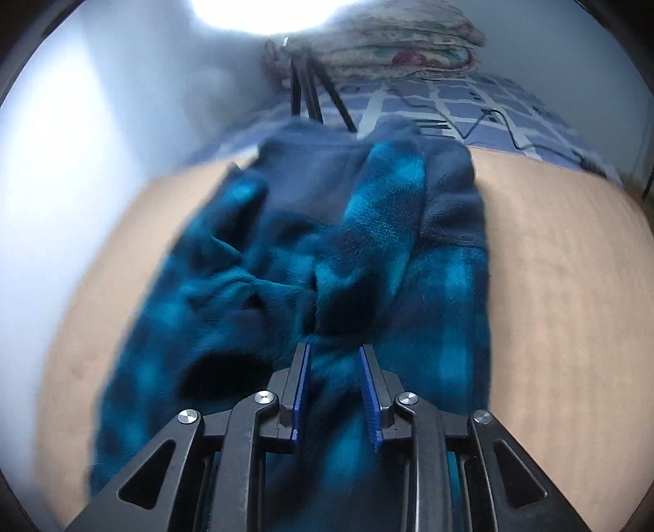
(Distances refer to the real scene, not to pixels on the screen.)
The distance of the point at (349, 221) from the point at (334, 307) is about 58 mm.
The point at (334, 307) has a depth from the camera of 129 mm.
The point at (531, 327) has a depth from the camera of 130 mm.
The nearer to the camera, of the point at (310, 472) and the point at (308, 341), is the point at (310, 472).
The camera depth at the point at (349, 221) is 156 mm.
The point at (220, 177) appears at a camera distance of 337 mm.
